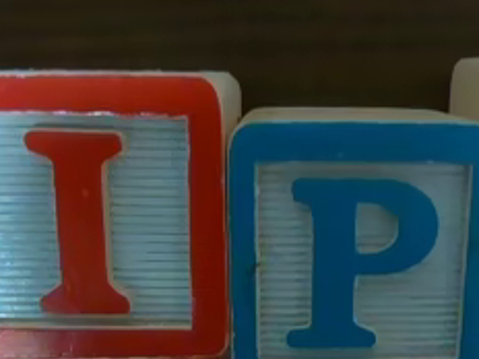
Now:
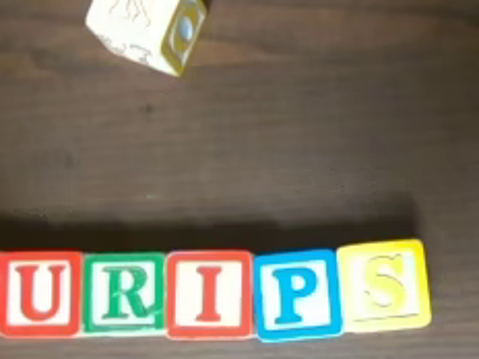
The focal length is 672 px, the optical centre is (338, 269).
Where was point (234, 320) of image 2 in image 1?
[170, 314]
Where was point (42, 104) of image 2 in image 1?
out of view
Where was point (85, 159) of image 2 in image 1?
out of view
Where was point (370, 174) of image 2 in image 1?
out of view
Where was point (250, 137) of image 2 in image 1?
out of view
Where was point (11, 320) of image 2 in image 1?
out of view
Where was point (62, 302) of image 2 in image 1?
out of view
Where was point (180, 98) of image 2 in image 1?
out of view
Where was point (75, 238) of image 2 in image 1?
out of view
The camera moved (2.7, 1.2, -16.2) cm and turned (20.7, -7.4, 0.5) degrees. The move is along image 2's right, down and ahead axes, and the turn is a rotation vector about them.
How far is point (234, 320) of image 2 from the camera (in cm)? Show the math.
Same point in image 1: (170, 314)
Lens distortion: small
With the camera's turn undone = (170, 314) rotated by (-20.7, 7.4, -0.5) degrees = (251, 573)
Shift in y = 573 − 320 = 253 px
Pixels from centre = 573 − 269 = 304 px
Depth = (focal length × move down − pixels from centre × move ahead) / shift = (672 × 1.2 − 304 × (-16.2)) / 253 = (806.4 − (-4924.8)) / 253 = 5731.2 / 253 = 22.7 cm
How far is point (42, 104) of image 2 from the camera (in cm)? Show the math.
Same point in image 1: out of view, so can't triangulate
Depth by eye ≈ 27.4 cm
